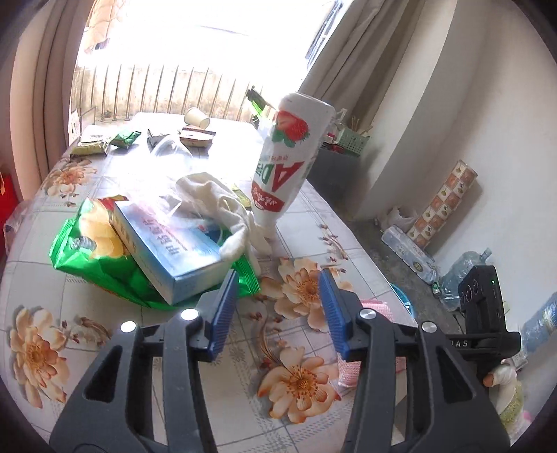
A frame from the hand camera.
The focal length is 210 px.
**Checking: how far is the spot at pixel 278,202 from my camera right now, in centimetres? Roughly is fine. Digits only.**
26

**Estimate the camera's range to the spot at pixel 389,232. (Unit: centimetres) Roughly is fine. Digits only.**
135

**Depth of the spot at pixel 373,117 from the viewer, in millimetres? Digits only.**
1251

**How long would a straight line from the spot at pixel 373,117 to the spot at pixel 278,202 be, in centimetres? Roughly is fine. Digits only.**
137

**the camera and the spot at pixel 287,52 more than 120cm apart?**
Yes.

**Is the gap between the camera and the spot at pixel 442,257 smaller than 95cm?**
No.

